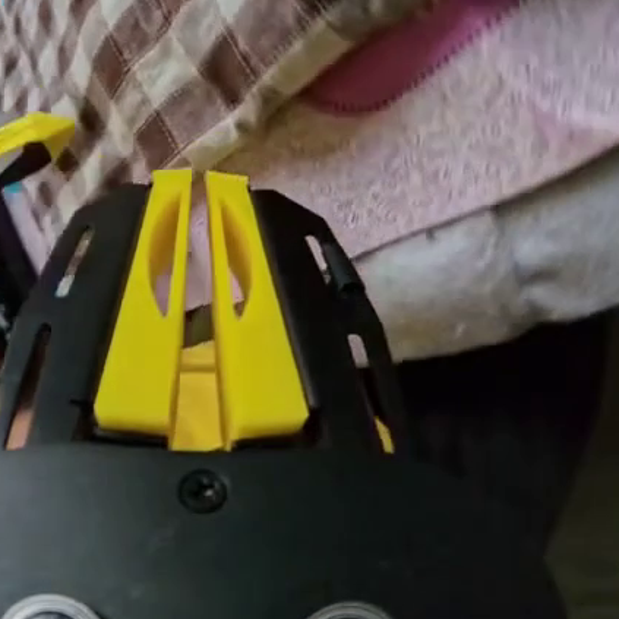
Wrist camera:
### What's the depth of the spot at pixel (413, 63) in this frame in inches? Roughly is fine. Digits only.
5

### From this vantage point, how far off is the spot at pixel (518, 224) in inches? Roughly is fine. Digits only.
6

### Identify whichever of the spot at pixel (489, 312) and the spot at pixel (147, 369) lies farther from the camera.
spot at pixel (489, 312)

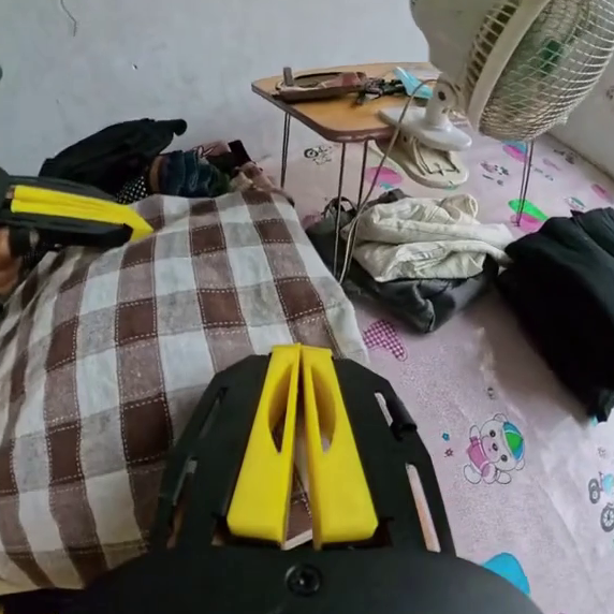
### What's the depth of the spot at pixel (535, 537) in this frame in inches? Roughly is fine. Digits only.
16

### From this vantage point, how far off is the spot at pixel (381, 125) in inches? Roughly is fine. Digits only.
19

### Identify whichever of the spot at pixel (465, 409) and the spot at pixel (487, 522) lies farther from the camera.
spot at pixel (465, 409)

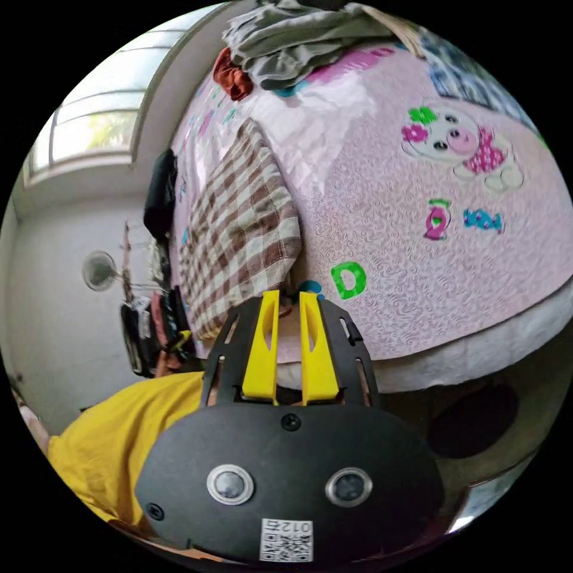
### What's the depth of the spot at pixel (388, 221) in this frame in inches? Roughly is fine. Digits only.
5

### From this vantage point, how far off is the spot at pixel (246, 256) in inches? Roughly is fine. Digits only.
10

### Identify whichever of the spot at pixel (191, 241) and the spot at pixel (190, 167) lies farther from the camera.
spot at pixel (190, 167)

